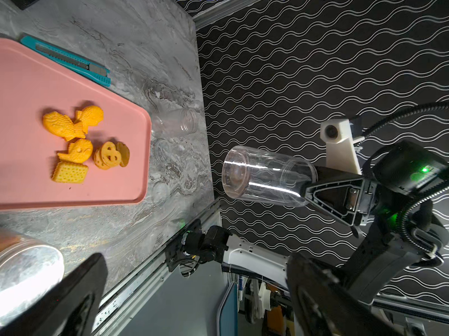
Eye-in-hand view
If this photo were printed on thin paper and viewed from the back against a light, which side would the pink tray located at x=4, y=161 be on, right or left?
right
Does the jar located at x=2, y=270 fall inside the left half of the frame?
yes
